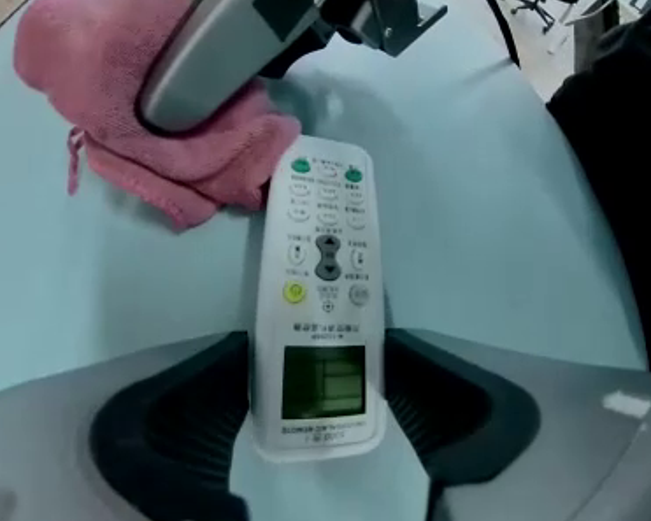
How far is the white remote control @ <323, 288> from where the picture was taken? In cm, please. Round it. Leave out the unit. 10
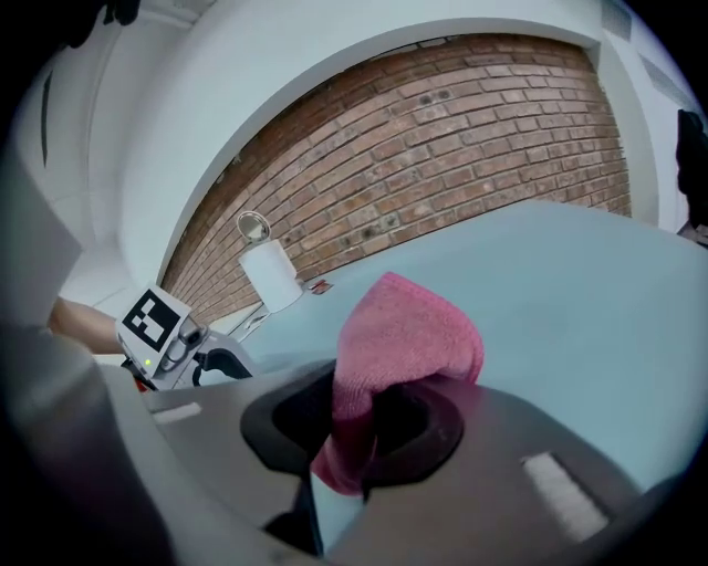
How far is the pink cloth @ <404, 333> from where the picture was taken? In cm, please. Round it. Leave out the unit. 8
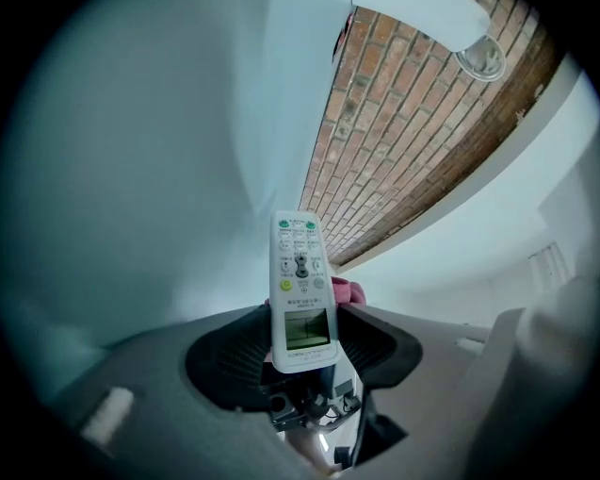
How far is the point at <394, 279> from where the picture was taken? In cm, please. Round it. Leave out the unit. 136
